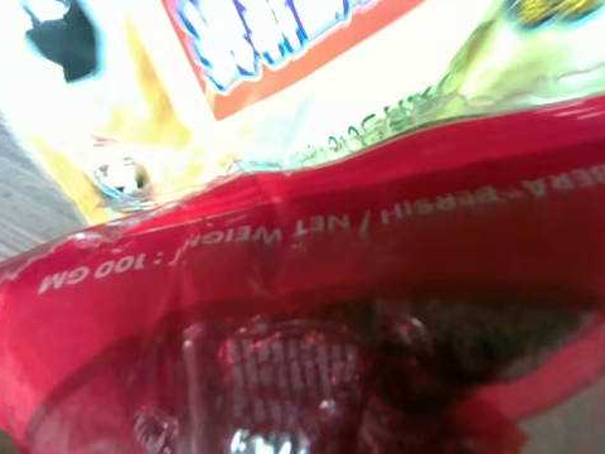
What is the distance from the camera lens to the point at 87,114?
0.414ft

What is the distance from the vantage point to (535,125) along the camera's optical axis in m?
0.146

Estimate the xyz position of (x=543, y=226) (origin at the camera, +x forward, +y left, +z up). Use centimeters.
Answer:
(15.0, -9.3, 0.0)

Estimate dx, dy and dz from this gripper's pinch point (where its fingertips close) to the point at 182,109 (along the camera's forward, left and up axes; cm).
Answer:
(2.8, 4.2, 6.9)

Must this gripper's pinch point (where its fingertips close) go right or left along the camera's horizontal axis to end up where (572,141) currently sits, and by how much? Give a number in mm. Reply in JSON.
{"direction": "right", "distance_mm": 96}

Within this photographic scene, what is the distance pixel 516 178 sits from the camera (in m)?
0.151

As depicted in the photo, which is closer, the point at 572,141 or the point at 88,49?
the point at 88,49

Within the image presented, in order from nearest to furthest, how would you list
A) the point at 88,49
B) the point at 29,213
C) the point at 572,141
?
the point at 88,49, the point at 572,141, the point at 29,213

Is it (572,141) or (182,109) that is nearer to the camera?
(182,109)

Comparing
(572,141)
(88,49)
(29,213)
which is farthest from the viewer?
(29,213)

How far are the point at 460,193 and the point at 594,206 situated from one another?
5.3 cm

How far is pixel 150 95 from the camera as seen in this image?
4.78 inches

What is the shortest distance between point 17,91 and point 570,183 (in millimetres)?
188

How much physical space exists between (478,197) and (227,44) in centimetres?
10.4

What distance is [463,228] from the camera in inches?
5.98

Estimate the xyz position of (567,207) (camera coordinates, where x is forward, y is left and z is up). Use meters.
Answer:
(0.149, -0.102, 0.008)

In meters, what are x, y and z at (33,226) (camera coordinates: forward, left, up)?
(0.199, 0.124, 0.000)

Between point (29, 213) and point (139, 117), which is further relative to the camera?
point (29, 213)

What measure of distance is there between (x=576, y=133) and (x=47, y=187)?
0.219 metres

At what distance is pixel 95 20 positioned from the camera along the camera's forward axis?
0.113 meters

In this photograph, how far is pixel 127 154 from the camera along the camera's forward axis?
0.434 ft

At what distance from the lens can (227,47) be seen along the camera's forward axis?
0.370ft

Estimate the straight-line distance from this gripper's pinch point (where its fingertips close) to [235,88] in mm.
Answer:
82

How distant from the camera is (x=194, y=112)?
0.405 ft

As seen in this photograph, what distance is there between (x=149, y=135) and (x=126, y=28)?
30 millimetres

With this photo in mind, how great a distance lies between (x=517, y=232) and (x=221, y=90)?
117 mm
